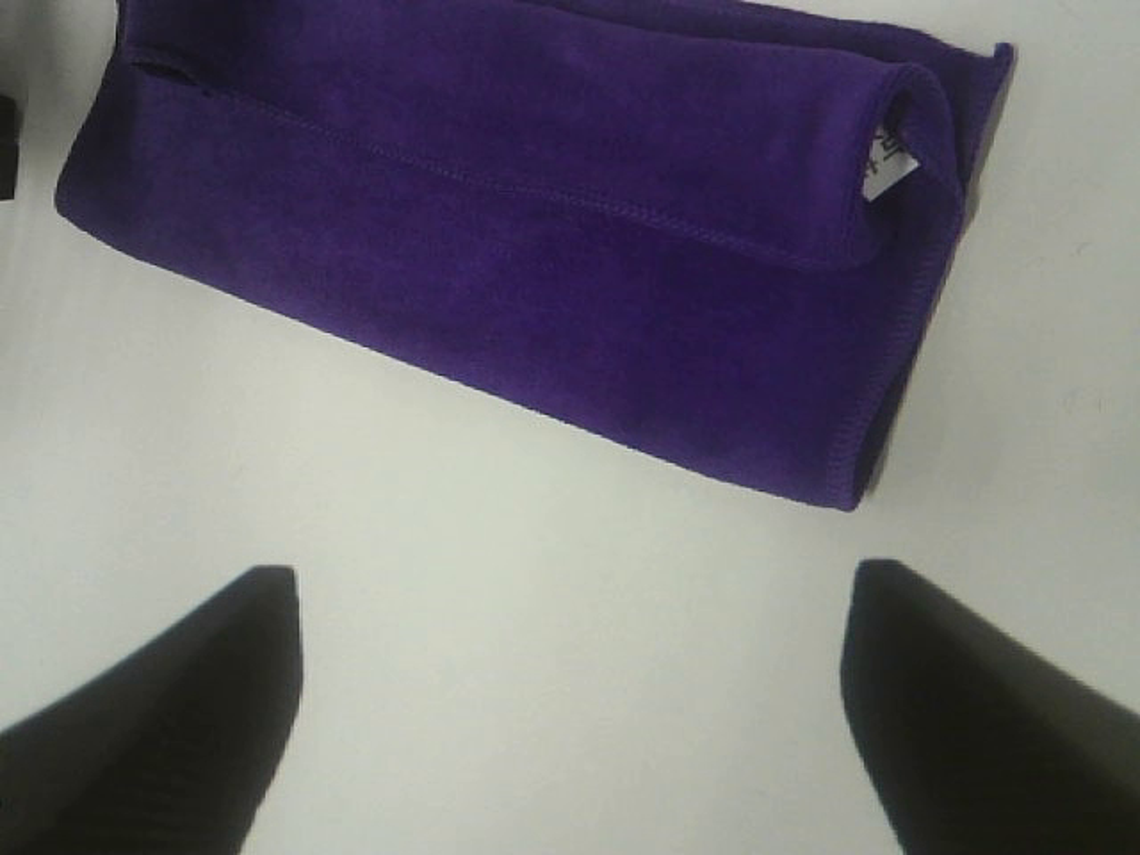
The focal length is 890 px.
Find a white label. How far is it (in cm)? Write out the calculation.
Position in the image: (887, 159)
Edges: (862, 183), (900, 146)
Size in the image = √((900 - 862)² + (183 - 146)²) = 53 px
Physical size ≈ 1.4 cm
Depth = focal length × physical size / size in the image = 890 × 1.4 / 53 = 23.5 cm
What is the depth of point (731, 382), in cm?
27.6
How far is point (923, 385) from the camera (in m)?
0.274
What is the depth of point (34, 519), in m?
0.432
